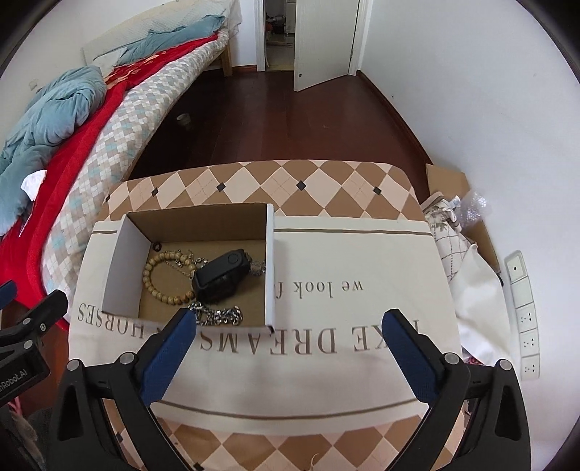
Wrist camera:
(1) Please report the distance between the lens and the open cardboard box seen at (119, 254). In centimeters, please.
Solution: 20.0cm
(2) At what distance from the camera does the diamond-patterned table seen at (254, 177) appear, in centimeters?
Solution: 32.9cm
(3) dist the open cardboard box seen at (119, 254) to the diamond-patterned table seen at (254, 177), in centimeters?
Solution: 22.1cm
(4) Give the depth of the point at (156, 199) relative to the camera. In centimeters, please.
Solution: 31.0cm
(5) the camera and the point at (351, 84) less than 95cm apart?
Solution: no
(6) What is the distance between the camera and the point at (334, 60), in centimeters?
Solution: 135.1cm
